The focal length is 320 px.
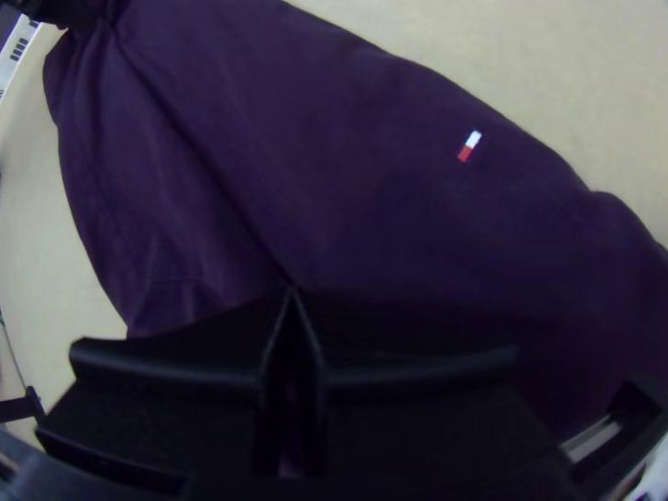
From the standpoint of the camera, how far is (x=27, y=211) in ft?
0.75

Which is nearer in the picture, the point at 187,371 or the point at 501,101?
the point at 187,371

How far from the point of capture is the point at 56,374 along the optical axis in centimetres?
20.8

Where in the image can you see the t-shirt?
(368, 168)

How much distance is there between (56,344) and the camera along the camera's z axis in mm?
206

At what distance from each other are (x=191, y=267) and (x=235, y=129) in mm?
69

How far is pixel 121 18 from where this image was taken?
0.582 ft

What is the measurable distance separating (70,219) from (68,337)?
0.10 m

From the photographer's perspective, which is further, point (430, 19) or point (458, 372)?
point (430, 19)

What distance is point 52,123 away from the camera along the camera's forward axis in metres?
0.22

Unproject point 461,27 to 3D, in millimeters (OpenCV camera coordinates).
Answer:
(69, -108, 122)

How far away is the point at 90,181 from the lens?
15.8 centimetres

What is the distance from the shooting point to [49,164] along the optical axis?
8.45 inches

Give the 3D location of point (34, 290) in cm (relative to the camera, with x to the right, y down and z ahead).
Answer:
(-30.4, 5.5, 21.9)

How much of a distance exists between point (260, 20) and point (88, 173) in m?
0.15

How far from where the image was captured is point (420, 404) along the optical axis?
0.142ft

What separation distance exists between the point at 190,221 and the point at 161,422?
0.12 m

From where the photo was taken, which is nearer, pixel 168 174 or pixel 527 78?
pixel 527 78
